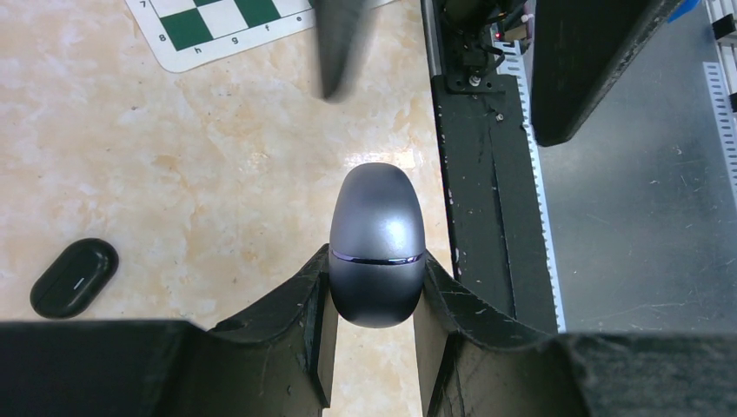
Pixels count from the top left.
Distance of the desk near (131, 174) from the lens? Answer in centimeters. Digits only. 33.1
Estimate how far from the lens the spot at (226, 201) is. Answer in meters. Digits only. 0.351
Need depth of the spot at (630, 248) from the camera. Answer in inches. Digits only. 18.9
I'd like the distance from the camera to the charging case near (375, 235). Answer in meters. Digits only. 0.097
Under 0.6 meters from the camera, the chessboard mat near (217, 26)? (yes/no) Yes
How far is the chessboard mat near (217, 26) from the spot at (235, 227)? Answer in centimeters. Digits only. 20.4
